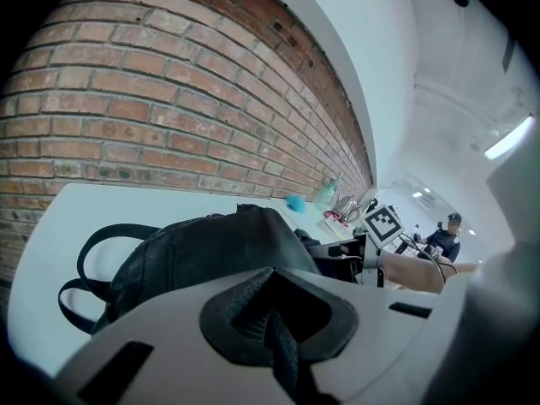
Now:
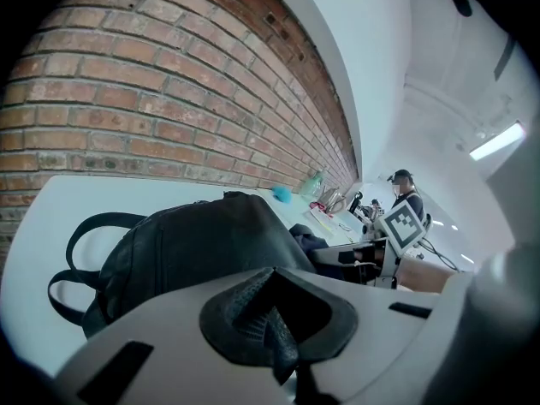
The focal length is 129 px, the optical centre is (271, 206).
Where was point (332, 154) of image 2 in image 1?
[346, 161]
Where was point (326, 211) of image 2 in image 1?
[341, 220]
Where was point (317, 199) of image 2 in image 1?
[331, 207]
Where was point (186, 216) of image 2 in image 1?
[199, 231]
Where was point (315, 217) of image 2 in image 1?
[329, 227]
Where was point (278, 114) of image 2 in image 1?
[290, 123]
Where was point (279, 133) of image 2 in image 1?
[292, 142]
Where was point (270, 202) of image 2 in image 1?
[284, 213]
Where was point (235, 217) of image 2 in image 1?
[249, 233]
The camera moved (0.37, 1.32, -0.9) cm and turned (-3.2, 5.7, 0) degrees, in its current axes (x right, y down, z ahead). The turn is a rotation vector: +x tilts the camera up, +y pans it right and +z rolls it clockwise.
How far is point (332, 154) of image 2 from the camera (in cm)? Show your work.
Match in image 1: (346, 161)
Lens distortion: too large to triangulate
Depth by eye ≈ 103.7 cm
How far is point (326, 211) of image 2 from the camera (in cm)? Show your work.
Match in image 1: (341, 220)
Lens distortion: small
Corrected for the turn = (341, 220) rotated by (3.2, -5.7, 0) degrees = (325, 212)
Parallax in x = 325 − 326 = -1 px, too small to triangulate
Depth by eye ≈ 90.3 cm
